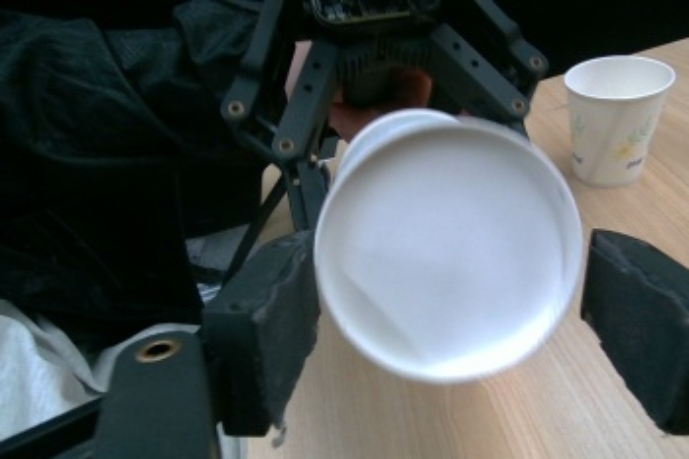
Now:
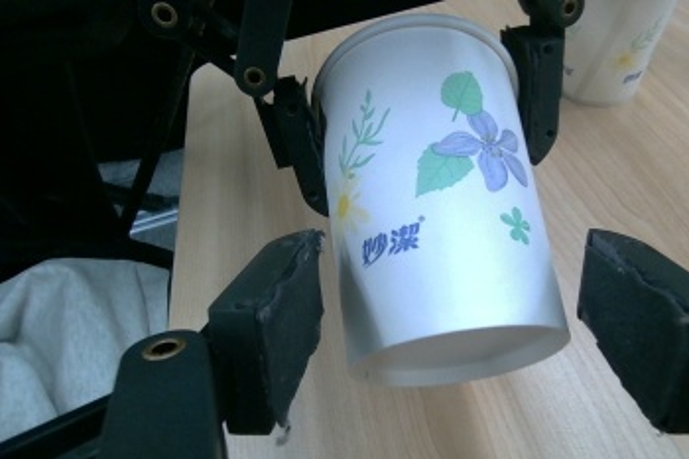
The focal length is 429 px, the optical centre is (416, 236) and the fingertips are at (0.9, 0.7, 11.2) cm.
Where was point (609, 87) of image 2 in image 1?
[614, 172]
